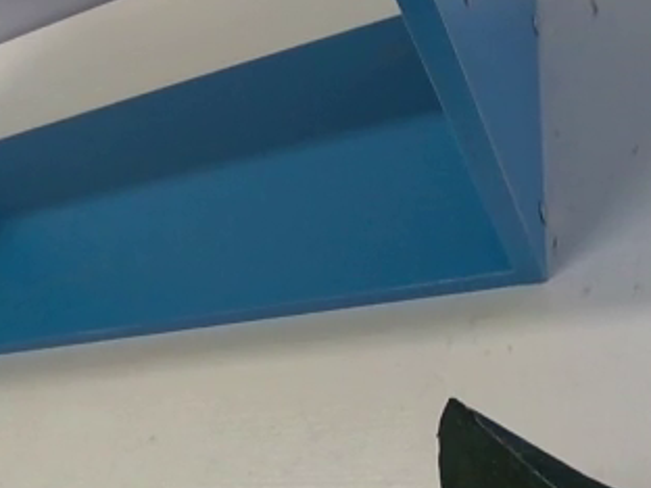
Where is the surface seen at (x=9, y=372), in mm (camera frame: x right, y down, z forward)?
(-203, 82, 504)

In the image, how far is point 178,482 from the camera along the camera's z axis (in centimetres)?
40.4

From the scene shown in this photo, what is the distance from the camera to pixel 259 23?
0.596 metres

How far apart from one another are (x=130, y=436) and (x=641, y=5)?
1.162 feet

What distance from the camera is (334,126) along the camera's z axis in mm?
491

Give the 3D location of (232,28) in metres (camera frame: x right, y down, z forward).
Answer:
(-0.069, -0.155, 0.607)

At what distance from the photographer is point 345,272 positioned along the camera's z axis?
1.401ft

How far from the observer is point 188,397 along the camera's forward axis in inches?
17.06

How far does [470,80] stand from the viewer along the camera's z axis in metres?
0.297

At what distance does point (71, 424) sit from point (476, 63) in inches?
11.79

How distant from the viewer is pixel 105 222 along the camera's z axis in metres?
0.534

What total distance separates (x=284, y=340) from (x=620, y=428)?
0.169 meters

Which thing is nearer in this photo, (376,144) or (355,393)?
(355,393)

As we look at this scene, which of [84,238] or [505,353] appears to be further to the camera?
[84,238]

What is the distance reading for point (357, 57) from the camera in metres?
0.517

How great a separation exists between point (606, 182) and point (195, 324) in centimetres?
22.3

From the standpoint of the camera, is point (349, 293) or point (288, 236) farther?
point (288, 236)

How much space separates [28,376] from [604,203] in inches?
13.53

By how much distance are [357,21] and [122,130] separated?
179 mm

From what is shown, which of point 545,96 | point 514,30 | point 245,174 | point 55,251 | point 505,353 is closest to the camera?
point 505,353

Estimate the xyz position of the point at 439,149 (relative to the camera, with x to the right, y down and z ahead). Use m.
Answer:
(0.058, -0.049, 0.447)

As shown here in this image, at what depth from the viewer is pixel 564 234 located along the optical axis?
1.306 feet

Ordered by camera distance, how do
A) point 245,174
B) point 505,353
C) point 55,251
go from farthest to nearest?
1. point 55,251
2. point 245,174
3. point 505,353
